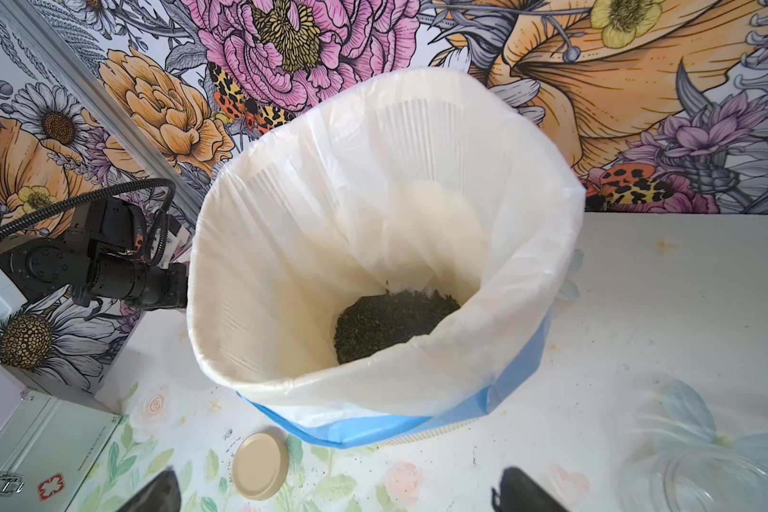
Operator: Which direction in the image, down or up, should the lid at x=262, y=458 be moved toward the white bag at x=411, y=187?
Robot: up
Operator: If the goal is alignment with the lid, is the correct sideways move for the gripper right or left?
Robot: left
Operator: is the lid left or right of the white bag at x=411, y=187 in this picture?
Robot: left
